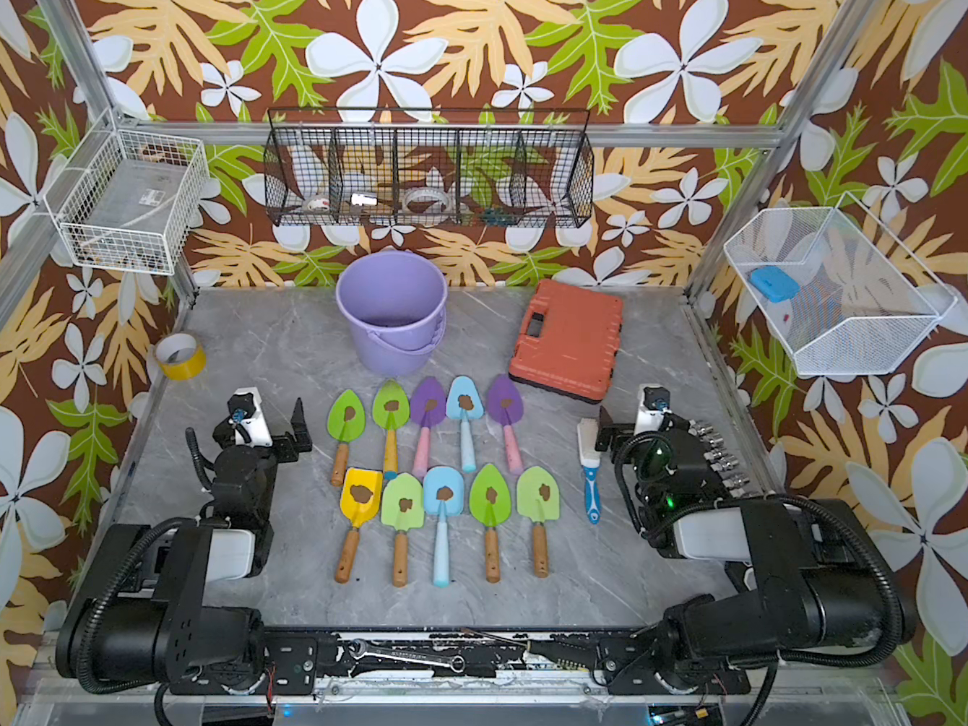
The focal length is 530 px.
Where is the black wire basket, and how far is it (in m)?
(513, 168), 0.981 m
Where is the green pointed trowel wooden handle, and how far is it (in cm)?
(490, 498), 91.2 cm
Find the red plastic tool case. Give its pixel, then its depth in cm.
(568, 341), 105.9 cm
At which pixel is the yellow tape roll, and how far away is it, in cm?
(180, 357), 110.8 cm
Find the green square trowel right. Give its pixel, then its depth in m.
(538, 497), 0.918 m
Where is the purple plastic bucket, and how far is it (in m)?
(398, 324), 0.940 m
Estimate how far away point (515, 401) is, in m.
1.039
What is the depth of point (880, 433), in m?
0.759
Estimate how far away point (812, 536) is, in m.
0.515
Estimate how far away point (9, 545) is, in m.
0.708
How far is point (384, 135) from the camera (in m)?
0.928
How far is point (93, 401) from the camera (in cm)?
91.0
